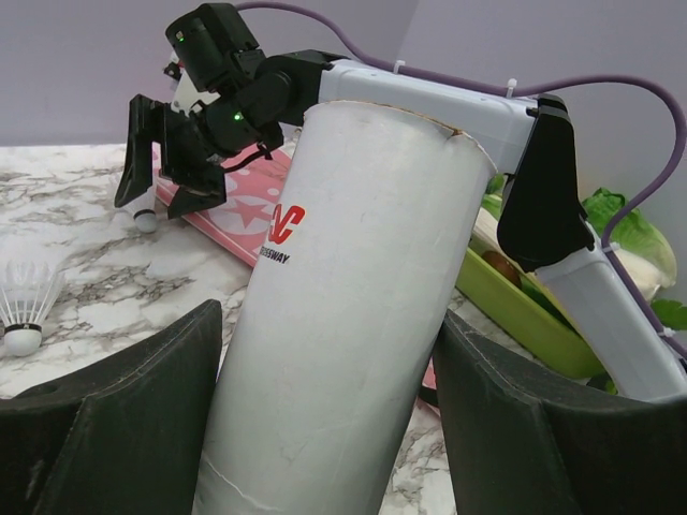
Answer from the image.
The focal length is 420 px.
Locate a white tube with one point. Answer "n/a" if you can't see it. (344, 322)
point (546, 446) or point (198, 17) nearer to camera Point (546, 446)
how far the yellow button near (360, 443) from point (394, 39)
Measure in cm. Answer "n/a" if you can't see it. n/a
